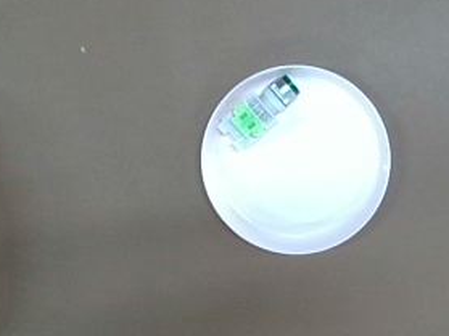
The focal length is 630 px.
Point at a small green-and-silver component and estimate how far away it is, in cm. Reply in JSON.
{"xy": [256, 110], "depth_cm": 59.1}
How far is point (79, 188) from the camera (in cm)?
63.0
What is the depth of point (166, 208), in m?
0.631
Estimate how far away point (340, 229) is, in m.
0.622
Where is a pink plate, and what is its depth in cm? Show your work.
Pixel: (337, 196)
Edges: (228, 93), (362, 227)
Apparent size = √((362 − 228)² + (227 − 93)²) = 190 px
Real size ≈ 18.5 cm
Depth = focal length × real size / apparent size = 630 × 18.5 / 190 = 61.3 cm
